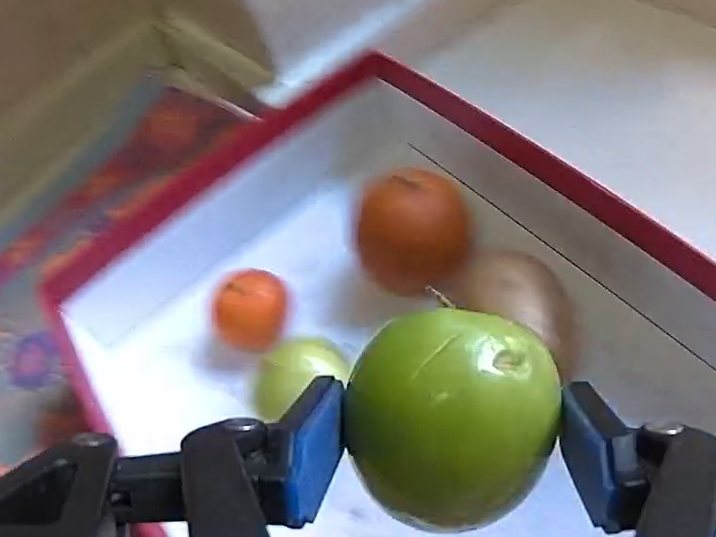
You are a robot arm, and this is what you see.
(1) To reach the green apple, which is stationary, would the small orange at (248, 307) move closer to the camera or farther from the camera?
Solution: Closer
(2) In terms of width, is the green apple larger than 8 cm?
Solution: No
(3) Which way across the photo must the bigger dark orange at (410, 229) be dragged so that it reaches the small orange at (248, 307)? Answer right or left.
Solution: Left
(4) Given that the small orange at (248, 307) won't move, must the green apple go left or right to reach it?
Solution: Left
(5) Up or down in the image: which way must the green apple move to reach the bigger dark orange at (410, 229)?
Solution: Up
(6) How does the bigger dark orange at (410, 229) compare with the green apple in distance from the camera? Answer farther or closer.
Solution: Farther
